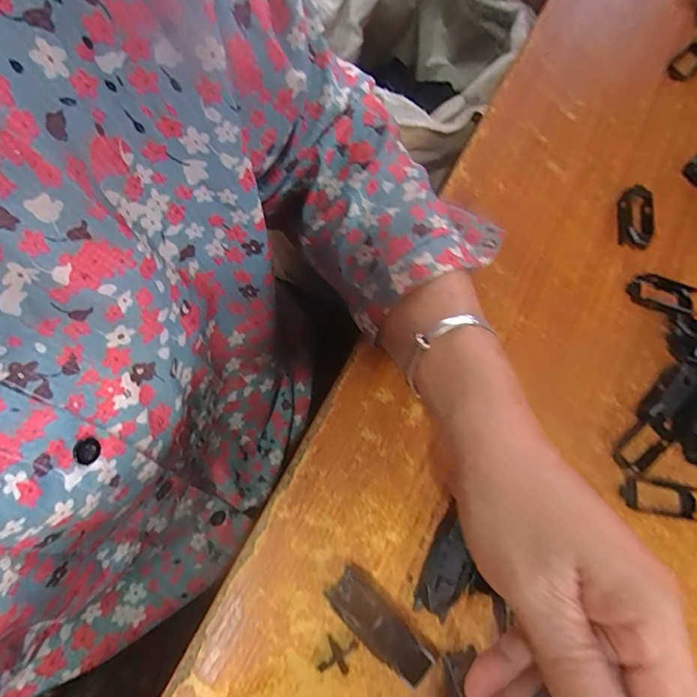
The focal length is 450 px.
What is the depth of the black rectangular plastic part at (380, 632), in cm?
24.6
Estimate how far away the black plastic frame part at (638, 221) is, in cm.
34.7
